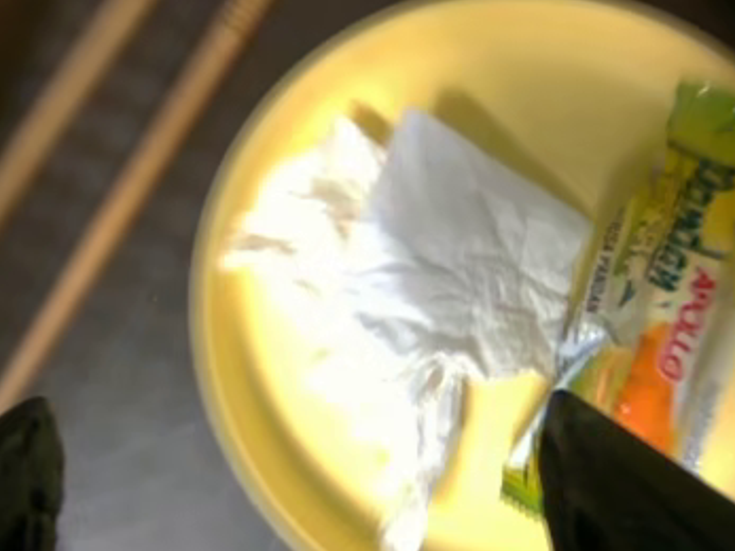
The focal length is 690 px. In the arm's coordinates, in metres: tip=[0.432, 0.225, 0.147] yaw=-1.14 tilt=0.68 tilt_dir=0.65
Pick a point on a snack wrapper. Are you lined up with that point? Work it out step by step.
Snack wrapper: pixel (689, 236)
Going straight down, the gripper lands at: (357, 408)
Gap right in the picture ≈ 0.095 m
Gap up in the picture ≈ 0.049 m
Picture right, in the arm's axes = (cos(yaw), sin(yaw)) = (cos(-1.14), sin(-1.14)) = (0.418, -0.909)
Picture up, in the arm's axes = (-sin(yaw), cos(yaw)) = (0.909, 0.418)
Move = gap right × picture right + gap up × picture up = 0.095 × (0.418, -0.909) + 0.049 × (0.909, 0.418) = (0.084, -0.066) m
Target = tip + move = (0.432, 0.225) + (0.084, -0.066) = (0.516, 0.159) m
Distance to move = √(0.084² + (-0.066)²) = 0.107 m
Lined up (within 0.02 m)? 0.107 ≥ 0.02, so no
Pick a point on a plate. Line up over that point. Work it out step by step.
Plate: pixel (543, 66)
Going straight down, the gripper lands at: (357, 408)
Gap right in the picture ≈ 0.061 m
Gap up in the picture ≈ 0.104 m
Picture right, in the arm's axes = (cos(yaw), sin(yaw)) = (cos(-1.14), sin(-1.14)) = (0.418, -0.909)
Picture up, in the arm's axes = (-sin(yaw), cos(yaw)) = (0.909, 0.418)
Move = gap right × picture right + gap up × picture up = 0.061 × (0.418, -0.909) + 0.104 × (0.909, 0.418) = (0.120, -0.012) m
Target = tip + move = (0.432, 0.225) + (0.120, -0.012) = (0.552, 0.213) m
Distance to move = √(0.120² + (-0.012)²) = 0.121 m
Lined up before moving (within 0.02 m)? 0.121 ≥ 0.02, so no
